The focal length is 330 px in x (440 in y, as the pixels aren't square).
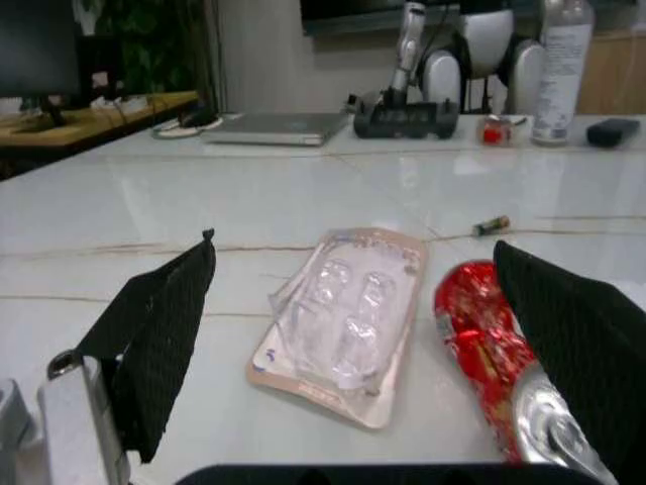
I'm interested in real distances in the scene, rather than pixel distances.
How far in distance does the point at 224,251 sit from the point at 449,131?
45.5 centimetres

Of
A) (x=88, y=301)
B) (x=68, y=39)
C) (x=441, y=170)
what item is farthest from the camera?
(x=68, y=39)

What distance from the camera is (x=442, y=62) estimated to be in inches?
32.69

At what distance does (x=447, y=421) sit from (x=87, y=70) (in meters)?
2.141

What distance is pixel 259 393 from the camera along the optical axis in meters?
0.223

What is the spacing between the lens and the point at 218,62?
2.762 metres

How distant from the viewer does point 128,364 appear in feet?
0.233

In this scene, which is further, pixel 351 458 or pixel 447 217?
pixel 447 217

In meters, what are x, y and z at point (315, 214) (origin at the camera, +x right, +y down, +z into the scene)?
(-0.008, -0.028, 0.422)

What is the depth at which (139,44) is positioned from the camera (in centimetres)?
229.5

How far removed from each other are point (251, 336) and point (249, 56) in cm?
280.3

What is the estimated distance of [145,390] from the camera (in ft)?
0.252

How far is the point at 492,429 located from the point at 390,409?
0.057 metres

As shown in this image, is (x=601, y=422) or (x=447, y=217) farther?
(x=447, y=217)

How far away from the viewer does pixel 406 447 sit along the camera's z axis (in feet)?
0.611

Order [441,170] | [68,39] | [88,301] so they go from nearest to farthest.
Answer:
[88,301] → [441,170] → [68,39]

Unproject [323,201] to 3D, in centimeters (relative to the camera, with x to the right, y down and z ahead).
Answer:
(0.3, -4.4, 45.3)

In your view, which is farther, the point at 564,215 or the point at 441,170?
the point at 441,170

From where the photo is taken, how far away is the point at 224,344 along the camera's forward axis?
26.0 cm

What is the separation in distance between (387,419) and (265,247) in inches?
8.51

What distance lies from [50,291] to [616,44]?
7.398ft

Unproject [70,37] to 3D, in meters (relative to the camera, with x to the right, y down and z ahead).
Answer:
(-0.872, -0.535, 1.116)

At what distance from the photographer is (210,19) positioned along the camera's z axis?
8.880ft
